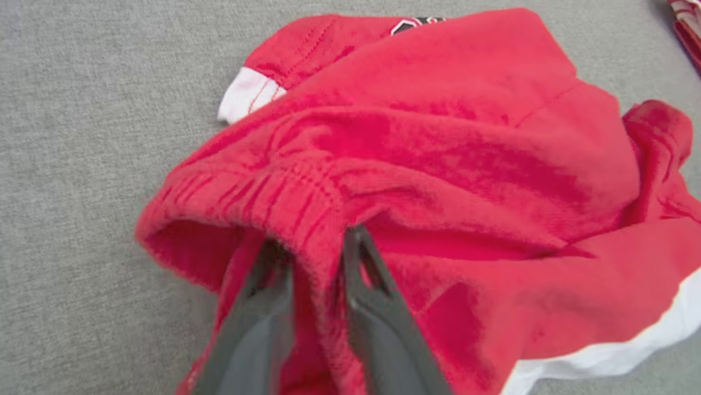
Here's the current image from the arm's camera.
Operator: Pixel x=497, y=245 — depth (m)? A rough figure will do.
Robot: about 0.16 m
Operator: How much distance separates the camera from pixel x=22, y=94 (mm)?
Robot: about 141 mm
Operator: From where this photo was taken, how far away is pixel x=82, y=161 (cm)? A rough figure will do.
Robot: about 14 cm
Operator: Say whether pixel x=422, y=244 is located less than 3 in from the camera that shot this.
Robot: no
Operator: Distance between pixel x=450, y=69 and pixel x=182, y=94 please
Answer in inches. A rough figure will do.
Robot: about 4 in
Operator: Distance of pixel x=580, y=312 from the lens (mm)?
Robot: about 165 mm
